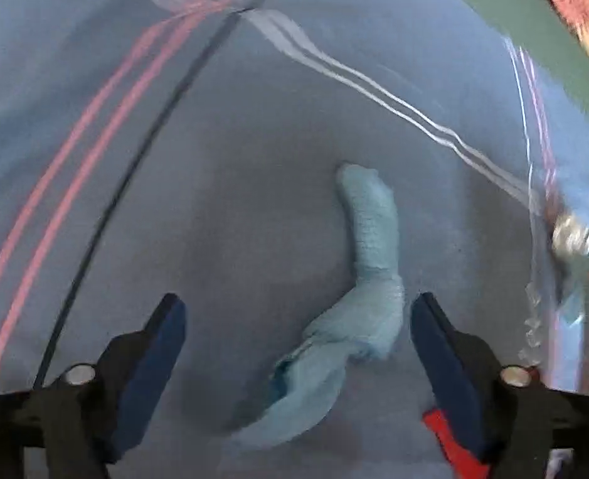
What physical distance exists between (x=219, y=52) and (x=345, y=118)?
0.091 metres

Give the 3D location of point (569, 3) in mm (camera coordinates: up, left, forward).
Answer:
(585, -716, 664)

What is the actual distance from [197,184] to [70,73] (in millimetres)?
96

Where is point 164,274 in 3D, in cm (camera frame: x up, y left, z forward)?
(-1.6, 5.8, 16.6)

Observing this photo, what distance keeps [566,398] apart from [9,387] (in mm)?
188

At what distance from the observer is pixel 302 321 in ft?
0.613

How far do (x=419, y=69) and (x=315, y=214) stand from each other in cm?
18.3

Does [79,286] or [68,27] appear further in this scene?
[68,27]

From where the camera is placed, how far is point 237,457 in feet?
0.504

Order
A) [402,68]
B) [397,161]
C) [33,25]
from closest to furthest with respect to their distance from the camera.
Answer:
1. [33,25]
2. [397,161]
3. [402,68]

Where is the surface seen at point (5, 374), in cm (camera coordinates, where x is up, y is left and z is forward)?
(-5.9, 11.8, 12.0)

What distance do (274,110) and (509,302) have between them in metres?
0.215

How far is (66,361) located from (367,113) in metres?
0.229

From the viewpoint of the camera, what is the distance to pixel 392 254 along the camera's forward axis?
0.215 meters

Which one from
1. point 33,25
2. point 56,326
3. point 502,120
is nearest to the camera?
point 56,326

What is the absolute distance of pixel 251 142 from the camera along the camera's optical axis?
0.205 m

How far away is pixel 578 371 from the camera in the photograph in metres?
0.273

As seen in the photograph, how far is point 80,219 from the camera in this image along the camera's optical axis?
0.510 feet

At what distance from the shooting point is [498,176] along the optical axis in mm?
295

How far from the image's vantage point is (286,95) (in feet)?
0.736

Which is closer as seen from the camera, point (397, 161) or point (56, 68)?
point (56, 68)

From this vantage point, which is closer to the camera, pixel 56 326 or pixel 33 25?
pixel 56 326

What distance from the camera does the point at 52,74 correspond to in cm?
16.4
